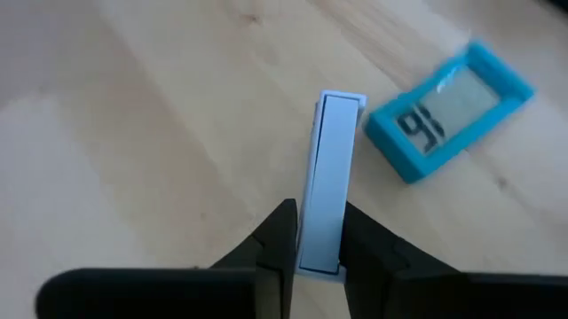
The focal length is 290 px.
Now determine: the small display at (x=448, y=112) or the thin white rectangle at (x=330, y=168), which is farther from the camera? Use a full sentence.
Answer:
Checking the small display at (x=448, y=112) against the thin white rectangle at (x=330, y=168), the farther from the camera turns out to be the small display.
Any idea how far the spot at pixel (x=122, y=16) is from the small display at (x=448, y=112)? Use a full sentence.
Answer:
The straight-line distance between the spot at pixel (x=122, y=16) and the small display at (x=448, y=112) is 18.1cm.
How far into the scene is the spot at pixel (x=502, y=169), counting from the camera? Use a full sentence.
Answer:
In camera coordinates, the spot at pixel (x=502, y=169) has a depth of 12.5cm.
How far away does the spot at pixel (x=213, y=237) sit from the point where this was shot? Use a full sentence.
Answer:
The spot at pixel (x=213, y=237) lies at roughly 12.6cm from the camera.
